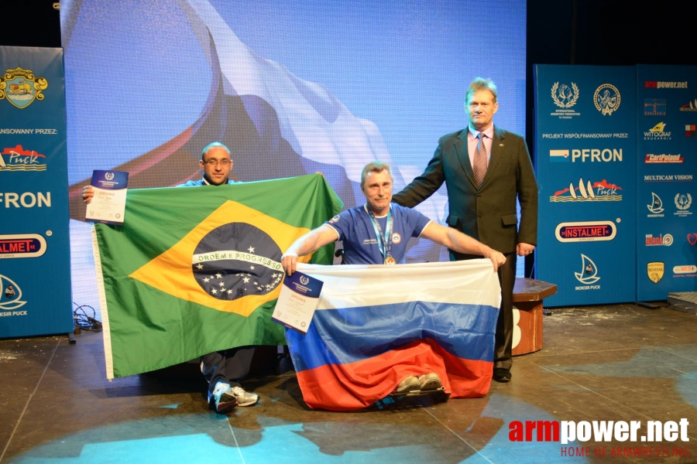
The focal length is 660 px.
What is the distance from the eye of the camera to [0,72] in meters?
4.58

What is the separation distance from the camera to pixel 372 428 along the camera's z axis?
292 centimetres

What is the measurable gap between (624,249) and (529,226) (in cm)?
243

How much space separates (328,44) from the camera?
5.14 meters

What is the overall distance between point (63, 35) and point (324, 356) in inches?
124

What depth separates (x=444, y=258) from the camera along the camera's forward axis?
222 inches

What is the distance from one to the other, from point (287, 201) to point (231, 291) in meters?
0.61

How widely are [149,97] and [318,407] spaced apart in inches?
110

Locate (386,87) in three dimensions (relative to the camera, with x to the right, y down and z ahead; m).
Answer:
(0.31, -1.16, 5.31)

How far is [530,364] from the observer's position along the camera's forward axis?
3.96 metres

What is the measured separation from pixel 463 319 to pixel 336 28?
9.30ft

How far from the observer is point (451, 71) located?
5.46m

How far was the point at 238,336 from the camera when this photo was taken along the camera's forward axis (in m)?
3.40

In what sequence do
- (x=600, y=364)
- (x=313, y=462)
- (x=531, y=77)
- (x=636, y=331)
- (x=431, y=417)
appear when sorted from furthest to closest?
(x=531, y=77), (x=636, y=331), (x=600, y=364), (x=431, y=417), (x=313, y=462)

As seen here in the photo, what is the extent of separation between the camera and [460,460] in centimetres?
258

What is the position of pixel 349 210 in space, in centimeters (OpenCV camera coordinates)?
(1, -11, 343)

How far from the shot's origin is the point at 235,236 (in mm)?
3555

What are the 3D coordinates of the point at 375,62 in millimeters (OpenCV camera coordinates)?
(219, -1353, 5273)

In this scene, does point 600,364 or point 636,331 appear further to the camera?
point 636,331

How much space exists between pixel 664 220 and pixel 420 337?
354cm

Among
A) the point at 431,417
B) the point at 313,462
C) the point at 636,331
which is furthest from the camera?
the point at 636,331

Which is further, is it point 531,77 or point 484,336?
point 531,77

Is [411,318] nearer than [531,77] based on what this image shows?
Yes
